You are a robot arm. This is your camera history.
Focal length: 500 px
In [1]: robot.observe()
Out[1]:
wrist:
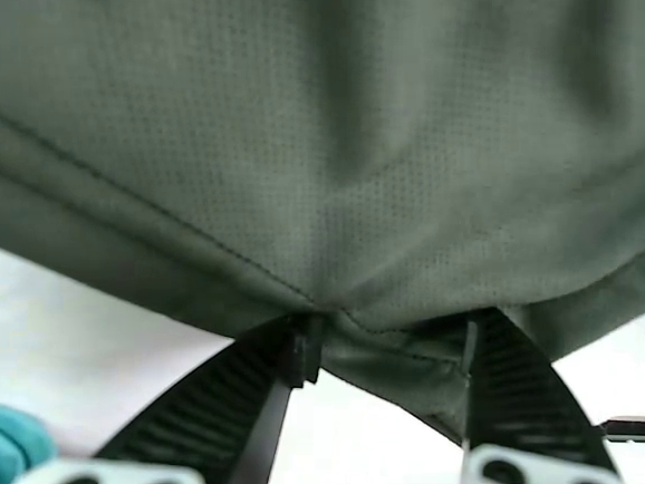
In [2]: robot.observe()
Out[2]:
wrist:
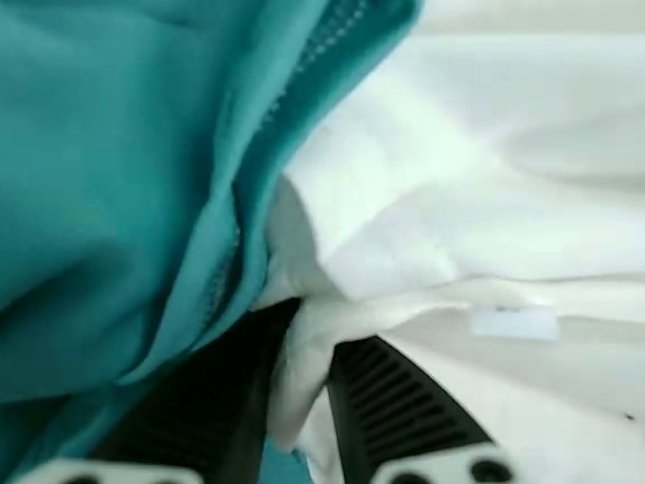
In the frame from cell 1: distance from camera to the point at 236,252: 106 mm.
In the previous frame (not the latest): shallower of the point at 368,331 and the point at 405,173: The point at 405,173.
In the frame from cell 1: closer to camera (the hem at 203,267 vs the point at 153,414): The point at 153,414.
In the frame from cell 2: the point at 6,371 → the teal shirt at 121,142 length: 43 mm.
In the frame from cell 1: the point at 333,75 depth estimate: 86 mm.
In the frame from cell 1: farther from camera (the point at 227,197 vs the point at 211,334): The point at 211,334.
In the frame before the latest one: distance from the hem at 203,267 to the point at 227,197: 21 mm.
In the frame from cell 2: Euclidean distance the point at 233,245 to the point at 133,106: 28 mm.
